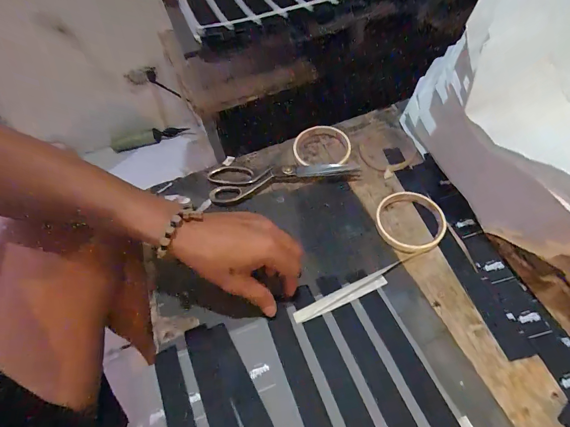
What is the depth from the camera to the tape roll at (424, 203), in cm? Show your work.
Opposite edges: (375, 222), (447, 222)
True size across the line of sight ≈ 9.5 cm
Apparent size = 447 - 375 = 72 px
Focal length ≈ 310 px
Distance = focal length × true size / apparent size = 310 × 9.5 / 72 = 40.9 cm
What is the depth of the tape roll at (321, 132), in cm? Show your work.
Opposite edges: (292, 145), (351, 145)
True size across the line of sight ≈ 9.4 cm
Apparent size = 351 - 292 = 59 px
Distance = focal length × true size / apparent size = 310 × 9.4 / 59 = 49.4 cm
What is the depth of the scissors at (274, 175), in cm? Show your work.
Opposite edges: (207, 177), (359, 174)
True size across the line of sight ≈ 22.6 cm
Apparent size = √((359 - 207)² + (177 - 174)²) = 152 px
Distance = focal length × true size / apparent size = 310 × 22.6 / 152 = 46.1 cm
